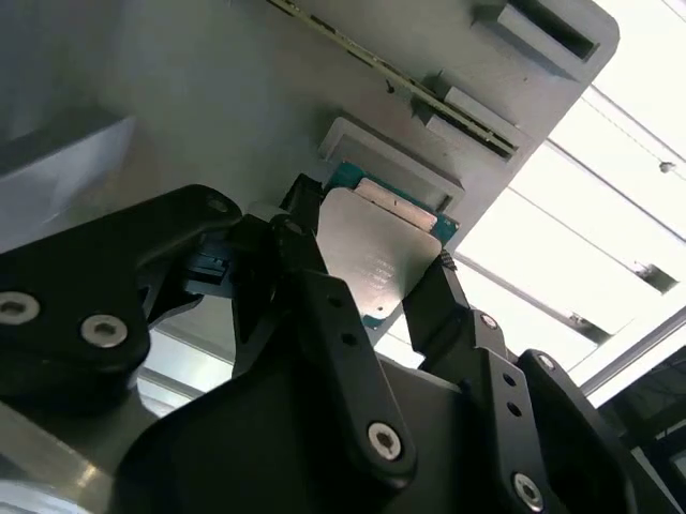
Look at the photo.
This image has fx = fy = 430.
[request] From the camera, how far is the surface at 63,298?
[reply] Roughly 0.06 meters.
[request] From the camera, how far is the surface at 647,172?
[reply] Roughly 0.18 meters.
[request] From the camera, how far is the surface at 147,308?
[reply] Roughly 0.09 meters.
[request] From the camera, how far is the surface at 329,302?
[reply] Roughly 0.09 meters.
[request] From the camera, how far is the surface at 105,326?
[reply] Roughly 0.06 meters.
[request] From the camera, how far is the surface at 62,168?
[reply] Roughly 0.13 meters.
